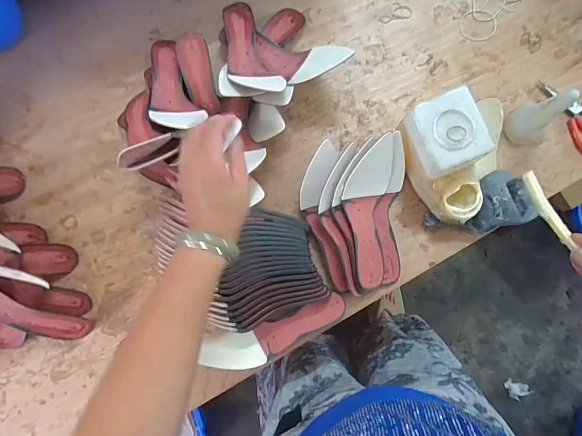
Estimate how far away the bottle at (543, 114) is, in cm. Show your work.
Edge pixels: (503, 128), (580, 100)
Physical size: about 14.0 cm
Apparent size = sqrt((580 - 503)^2 + (128 - 100)^2) = 82 px
Focal length: about 350 px
Distance from the camera = focal length * physical size / apparent size = 350 * 14.0 / 82 = 59.8 cm
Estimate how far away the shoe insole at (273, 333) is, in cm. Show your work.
Edge pixels: (198, 361), (344, 314)
Physical size: about 26.1 cm
Apparent size = sqrt((344 - 198)^2 + (361 - 314)^2) = 153 px
Distance from the camera = focal length * physical size / apparent size = 350 * 26.1 / 153 = 59.7 cm
